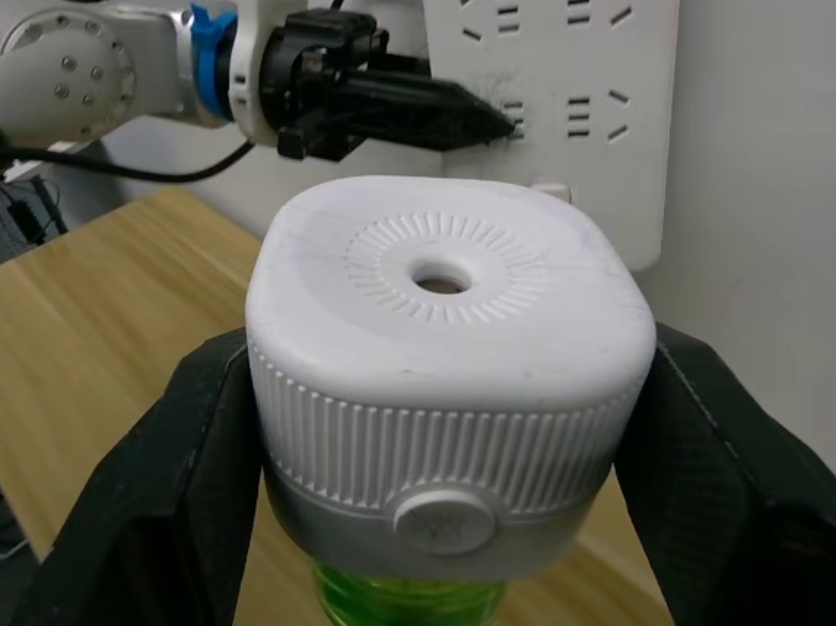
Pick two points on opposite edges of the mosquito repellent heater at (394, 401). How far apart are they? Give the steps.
Real span ≈ 4.9 cm
Edge pixels: (256, 401), (636, 401)
Apparent span = 636 − 256 = 380 px
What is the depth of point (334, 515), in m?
0.074
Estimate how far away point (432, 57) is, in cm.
24.7
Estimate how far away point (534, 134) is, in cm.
24.9
